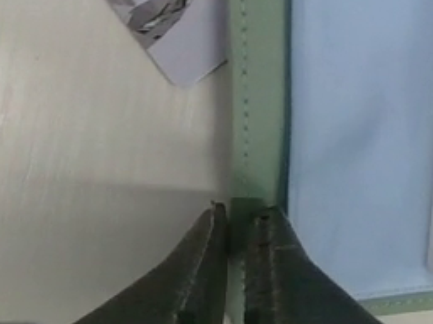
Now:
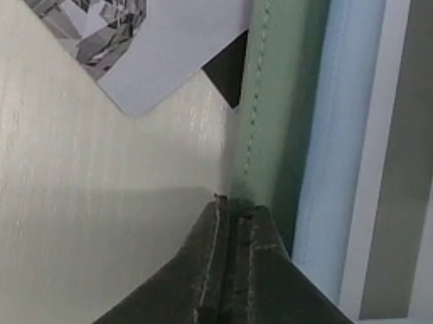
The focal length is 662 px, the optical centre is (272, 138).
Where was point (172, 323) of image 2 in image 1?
on the gripper
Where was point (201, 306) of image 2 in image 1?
on the gripper
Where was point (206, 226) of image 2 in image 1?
on the gripper
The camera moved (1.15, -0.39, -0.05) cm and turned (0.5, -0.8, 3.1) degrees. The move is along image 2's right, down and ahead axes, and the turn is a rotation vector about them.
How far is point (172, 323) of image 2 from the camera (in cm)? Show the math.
Same point in image 1: it moves with the camera, so can't triangulate
Depth ~ 8.2 cm
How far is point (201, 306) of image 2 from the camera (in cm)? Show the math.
Same point in image 1: it moves with the camera, so can't triangulate
Depth ~ 8.8 cm
